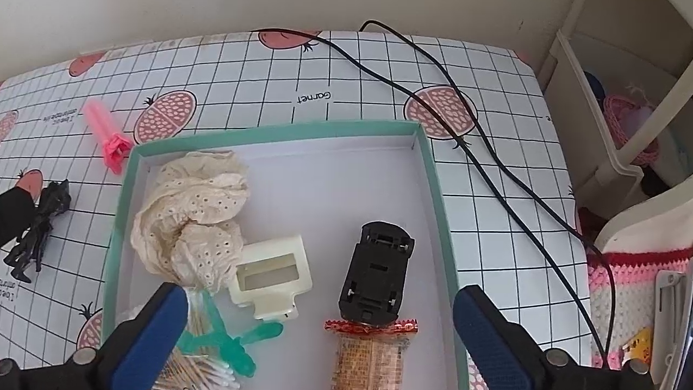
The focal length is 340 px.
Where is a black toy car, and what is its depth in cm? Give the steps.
Location: (377, 271)
Endpoints: (349, 266), (404, 282)
Size in the image = √((404 - 349)² + (282 - 266)²) = 57 px
True size ≈ 3.4 cm
Depth = focal length × true size / size in the image = 340 × 3.4 / 57 = 20.3 cm
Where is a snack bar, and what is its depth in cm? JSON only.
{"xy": [366, 388], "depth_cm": 16.2}
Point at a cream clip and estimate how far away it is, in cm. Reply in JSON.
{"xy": [274, 279], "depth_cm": 19.3}
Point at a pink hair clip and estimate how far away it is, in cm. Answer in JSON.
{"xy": [108, 135], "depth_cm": 26.4}
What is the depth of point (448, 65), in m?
0.303
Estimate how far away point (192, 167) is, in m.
0.231
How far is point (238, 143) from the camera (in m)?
0.251
